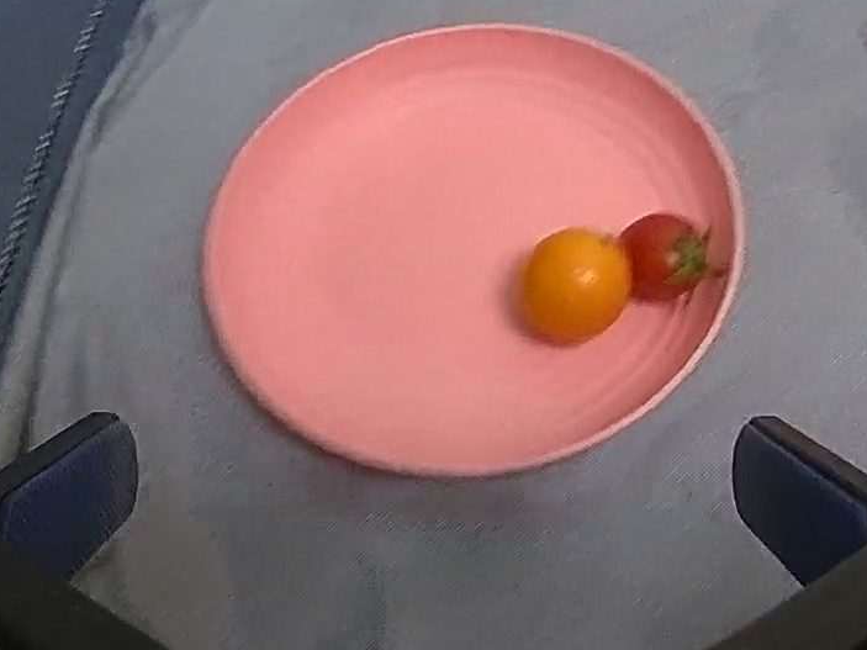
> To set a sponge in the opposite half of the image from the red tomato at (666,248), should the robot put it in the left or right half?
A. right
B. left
B
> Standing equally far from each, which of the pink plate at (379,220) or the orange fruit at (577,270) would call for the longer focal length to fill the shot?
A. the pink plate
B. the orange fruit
B
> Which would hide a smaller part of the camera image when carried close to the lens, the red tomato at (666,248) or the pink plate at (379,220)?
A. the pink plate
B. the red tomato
B
